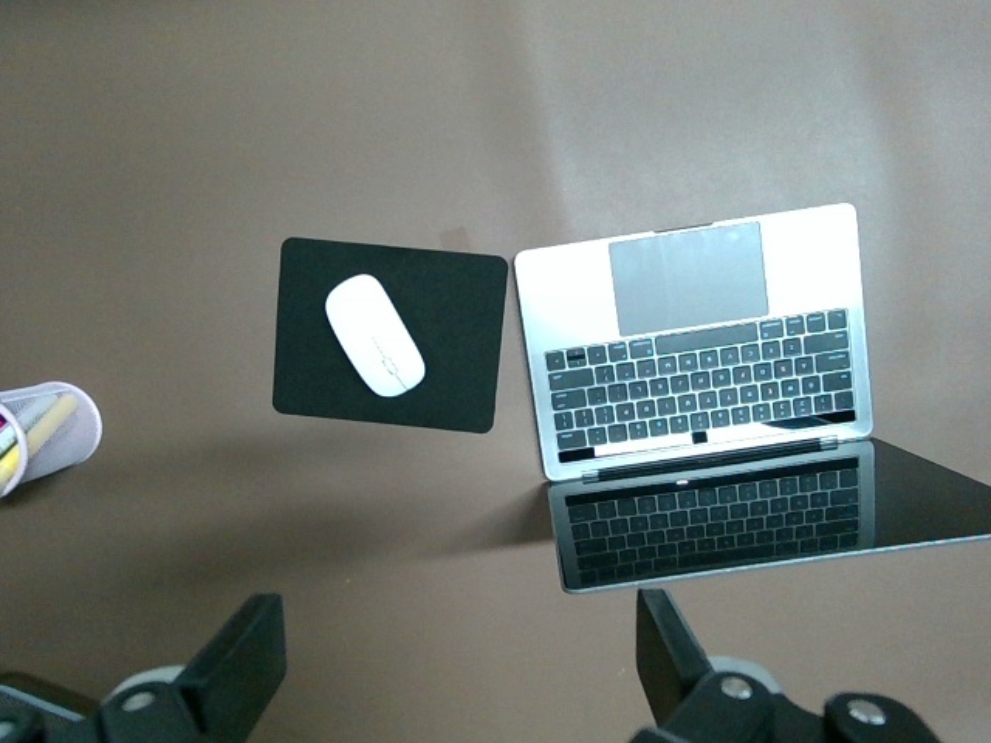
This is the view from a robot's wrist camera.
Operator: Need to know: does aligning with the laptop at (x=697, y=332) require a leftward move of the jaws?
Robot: No.
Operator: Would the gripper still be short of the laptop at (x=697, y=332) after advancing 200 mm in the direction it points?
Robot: Yes.
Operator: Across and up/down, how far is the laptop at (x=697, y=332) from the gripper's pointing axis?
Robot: Right 186 mm and up 71 mm.
